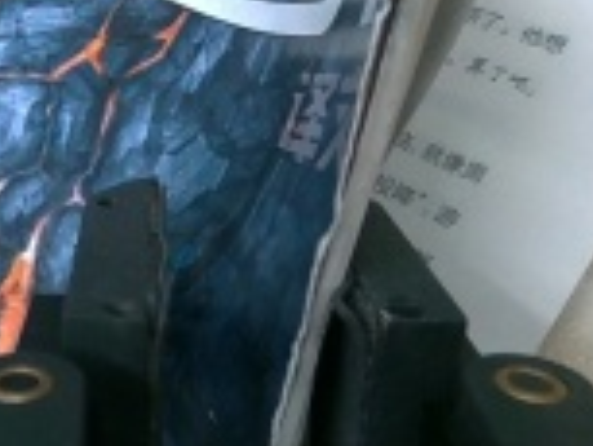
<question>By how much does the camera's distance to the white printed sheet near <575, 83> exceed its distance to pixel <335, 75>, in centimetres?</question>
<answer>3.2 cm</answer>
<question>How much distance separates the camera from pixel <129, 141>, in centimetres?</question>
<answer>10.6 cm</answer>
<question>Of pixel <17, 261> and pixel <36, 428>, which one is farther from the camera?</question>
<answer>Pixel <17, 261></answer>
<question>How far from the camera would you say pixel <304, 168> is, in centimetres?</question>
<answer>9.4 cm</answer>
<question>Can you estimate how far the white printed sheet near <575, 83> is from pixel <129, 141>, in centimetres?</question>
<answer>6.4 cm</answer>
